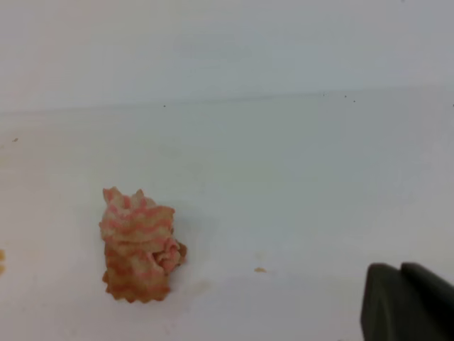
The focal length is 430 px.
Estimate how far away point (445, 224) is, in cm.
39.6
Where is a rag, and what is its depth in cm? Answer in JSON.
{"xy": [138, 244], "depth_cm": 34.5}
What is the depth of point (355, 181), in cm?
44.3
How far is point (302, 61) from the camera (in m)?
0.535
